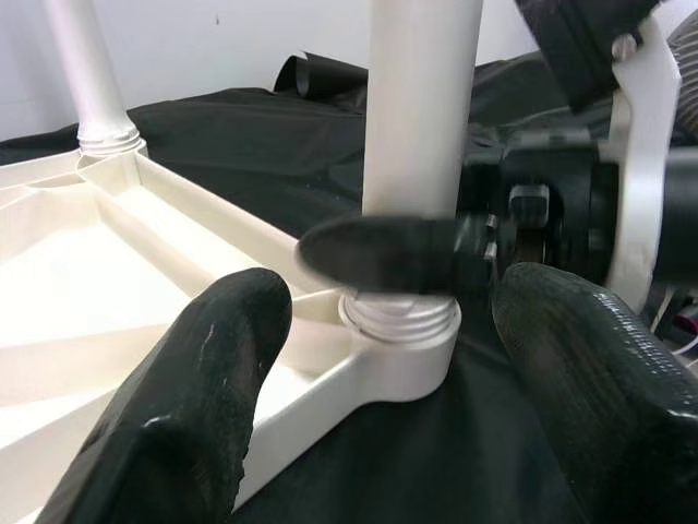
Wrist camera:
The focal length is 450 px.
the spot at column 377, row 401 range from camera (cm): 19.2
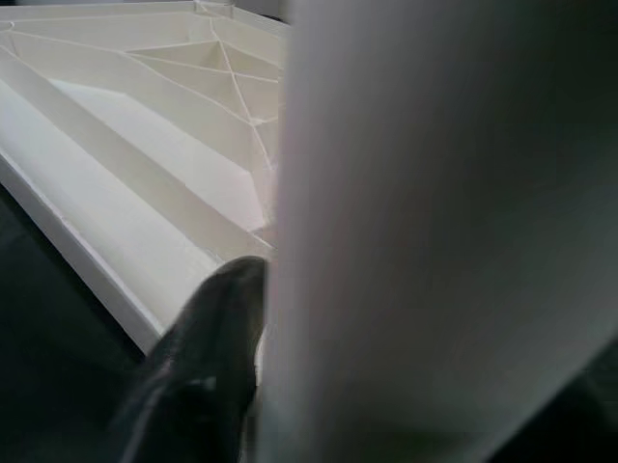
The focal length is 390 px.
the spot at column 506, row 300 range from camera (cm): 5.8
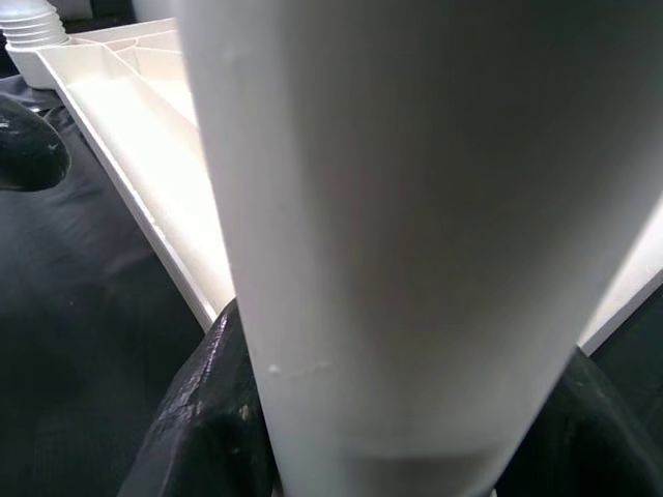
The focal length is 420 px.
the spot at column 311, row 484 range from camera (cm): 6.1
